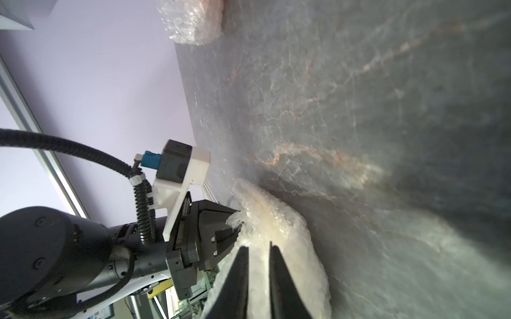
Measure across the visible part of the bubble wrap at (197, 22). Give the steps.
Real span: about 6.7 cm
Endpoints: (163, 22), (221, 22)
Span in the image = 221 - 163 = 58 px
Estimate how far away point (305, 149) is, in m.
0.138
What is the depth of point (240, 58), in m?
0.192
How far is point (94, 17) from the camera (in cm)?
43.9
